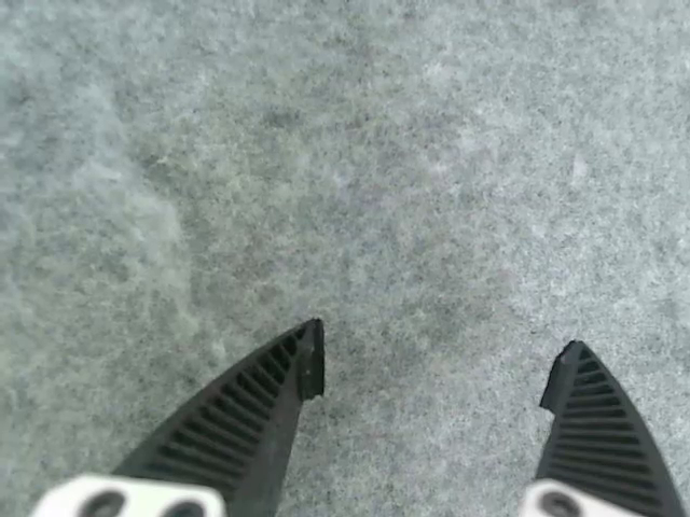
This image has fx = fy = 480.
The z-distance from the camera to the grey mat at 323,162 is 5.7 in.
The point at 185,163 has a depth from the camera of 5.2 in.
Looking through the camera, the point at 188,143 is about 5.3 in away.
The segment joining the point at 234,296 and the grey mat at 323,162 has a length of 1.9 in.
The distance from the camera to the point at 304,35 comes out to 5.8 in.
